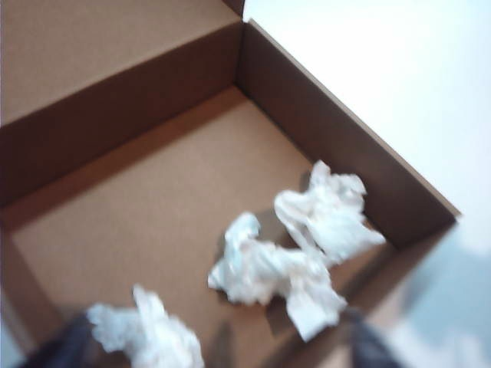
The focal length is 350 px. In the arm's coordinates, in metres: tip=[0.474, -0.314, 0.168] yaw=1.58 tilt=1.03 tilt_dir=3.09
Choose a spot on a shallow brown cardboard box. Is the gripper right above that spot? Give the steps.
Shallow brown cardboard box: at (97, 74)
Where the gripper would land: (210, 354)
Gap right in the image ~ -0.076 m
Gap up in the image ~ 0.136 m
Image right, in the arm's axes = (cos(yaw), sin(yaw)) = (cos(1.58), sin(1.58)) = (-0.009, 1.000)
Image up, in the arm's axes = (-sin(yaw), cos(yaw)) = (-1.000, -0.009)
Move = gap right * image right + gap up * image up = -0.076 * (-0.009, 1.000) + 0.136 * (-1.000, -0.009) = (-0.135, -0.077) m
Target = tip + move = (0.474, -0.314) + (-0.135, -0.077) = (0.339, -0.391) m
Distance to move = sqrt((-0.135)**2 + (-0.077)**2) = 0.155 m
Lined up (within 0.02 m)? 0.155 >= 0.02, so no
